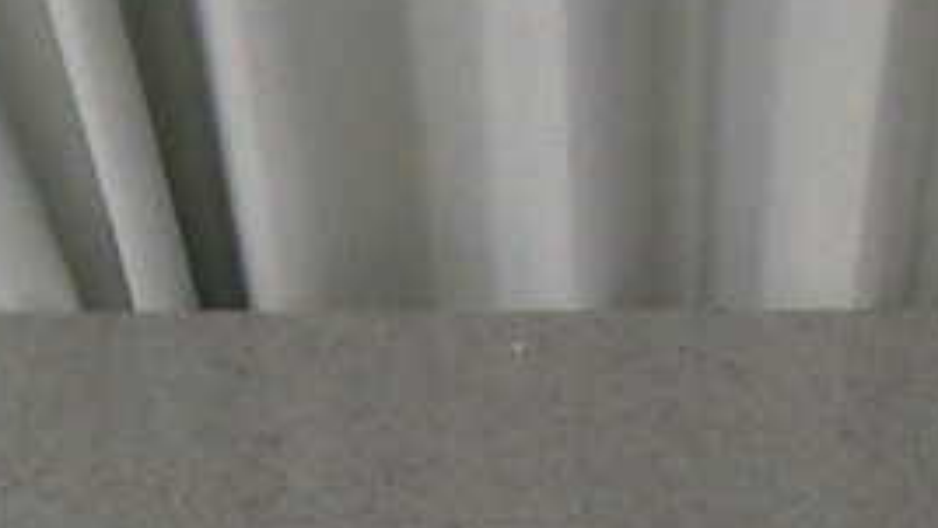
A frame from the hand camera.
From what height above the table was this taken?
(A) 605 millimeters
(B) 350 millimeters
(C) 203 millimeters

B

